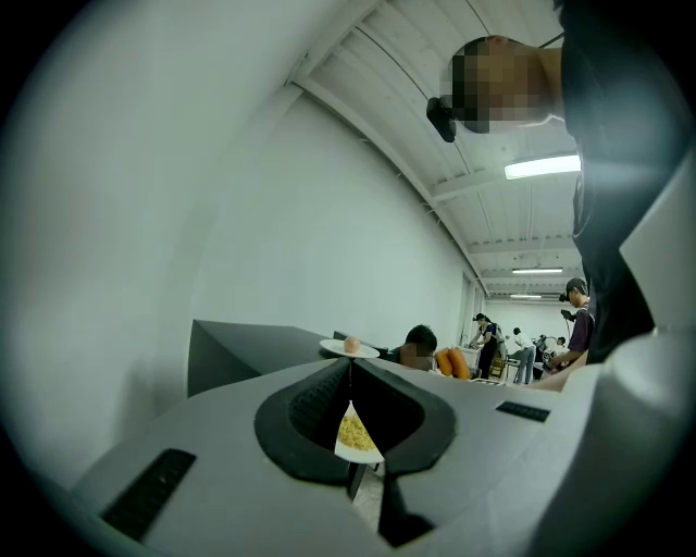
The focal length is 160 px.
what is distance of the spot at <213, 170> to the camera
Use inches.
24.5 inches
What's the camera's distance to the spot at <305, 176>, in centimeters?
99.0 centimeters
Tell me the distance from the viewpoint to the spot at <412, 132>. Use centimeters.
124.7 centimeters
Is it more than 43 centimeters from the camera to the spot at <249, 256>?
yes
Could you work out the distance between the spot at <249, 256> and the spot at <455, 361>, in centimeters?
268.5 centimeters
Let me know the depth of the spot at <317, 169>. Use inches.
41.2 inches
